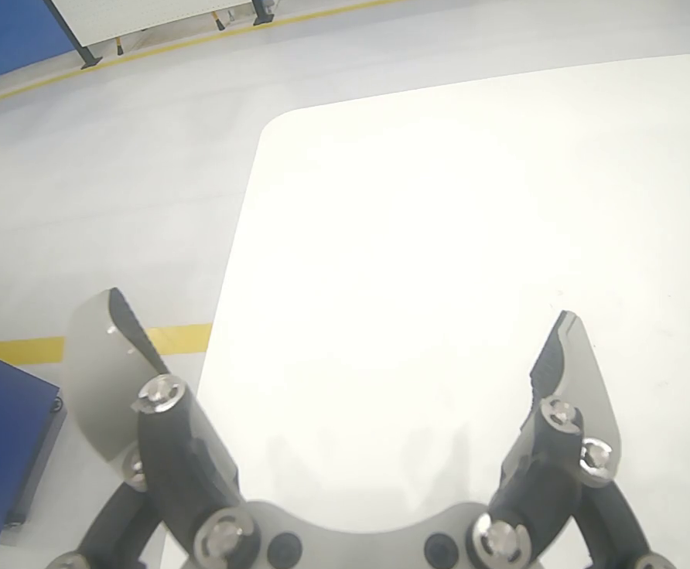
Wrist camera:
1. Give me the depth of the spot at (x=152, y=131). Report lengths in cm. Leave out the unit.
208.8
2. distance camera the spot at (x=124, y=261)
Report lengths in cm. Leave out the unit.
149.0
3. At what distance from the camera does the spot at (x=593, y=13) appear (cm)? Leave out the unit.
185.5
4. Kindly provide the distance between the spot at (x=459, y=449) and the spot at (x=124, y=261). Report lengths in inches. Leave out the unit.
62.2
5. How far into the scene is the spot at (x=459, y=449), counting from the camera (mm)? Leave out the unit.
241
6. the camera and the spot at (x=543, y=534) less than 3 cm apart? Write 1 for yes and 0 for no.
0
